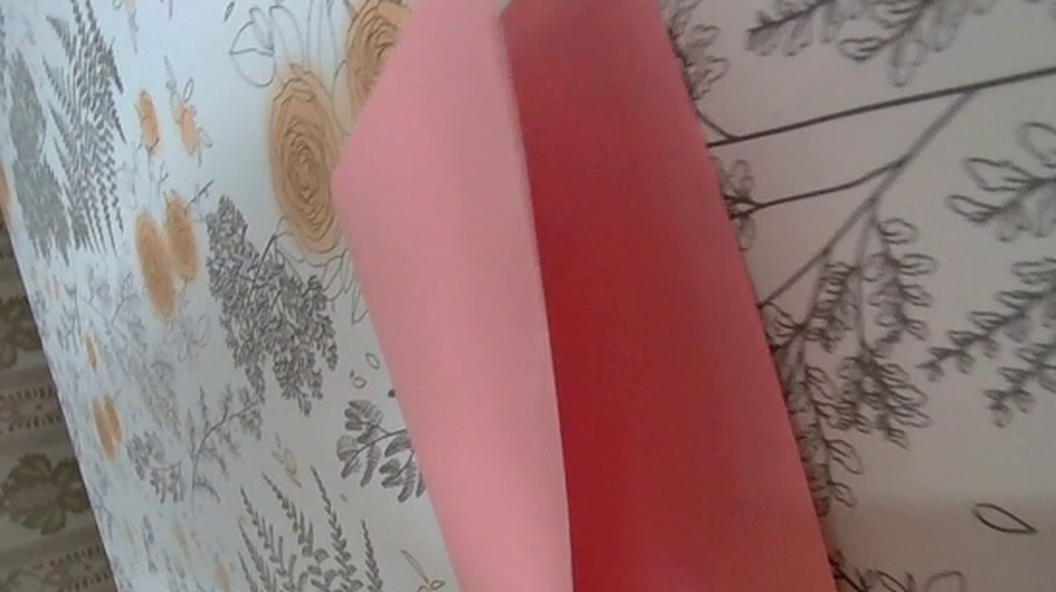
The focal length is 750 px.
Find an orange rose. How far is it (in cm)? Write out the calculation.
Pixel: (306, 135)
Edge pixels: (306, 70), (306, 250)
Size in pixels = 250 - 70 = 180 px
Actual size ~ 4.1 cm
Depth = focal length * actual size / size in pixels = 750 * 4.1 / 180 = 17.1 cm
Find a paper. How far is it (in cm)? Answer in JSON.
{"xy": [691, 541], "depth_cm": 10.0}
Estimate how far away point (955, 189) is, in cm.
7.2
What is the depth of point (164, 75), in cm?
22.6
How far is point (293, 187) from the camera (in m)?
0.178
